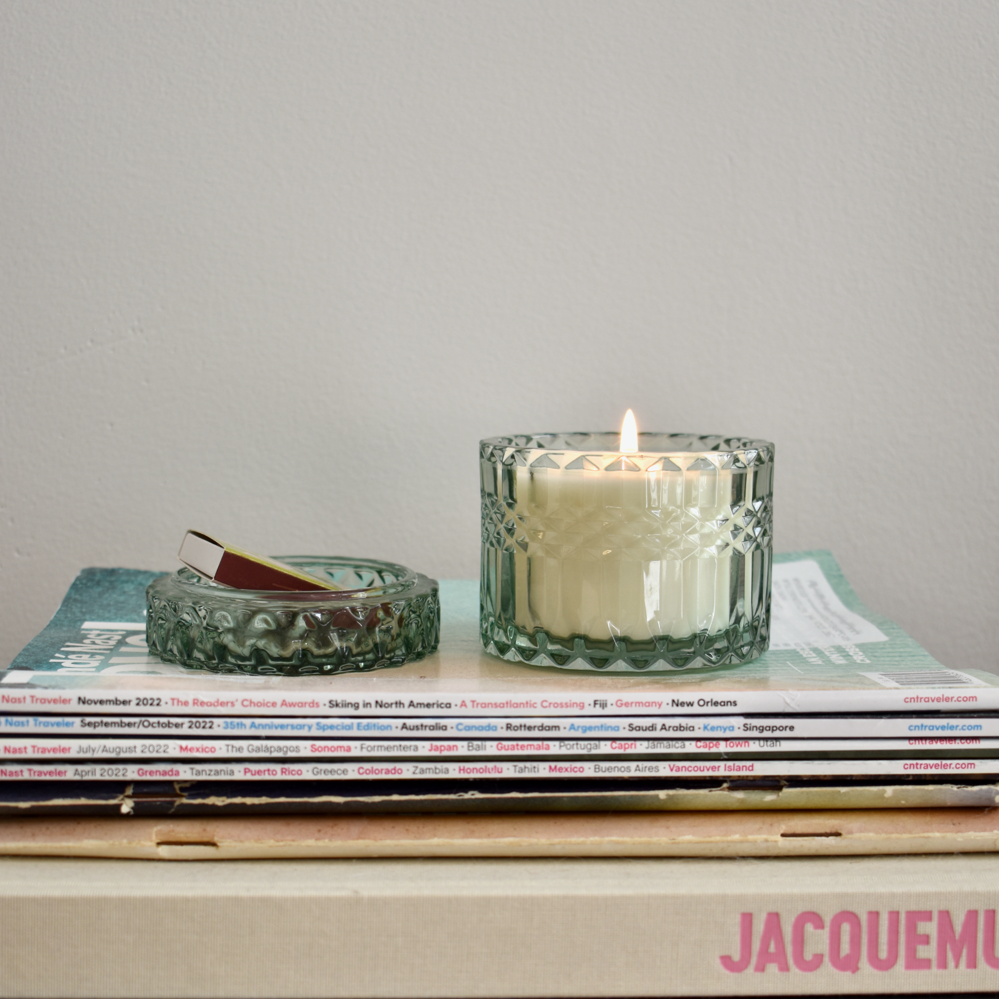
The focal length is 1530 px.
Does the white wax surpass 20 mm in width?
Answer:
Yep
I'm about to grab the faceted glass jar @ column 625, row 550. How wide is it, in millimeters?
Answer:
Best guess: 82 mm.
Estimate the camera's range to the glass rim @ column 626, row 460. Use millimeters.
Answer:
434 mm or so.
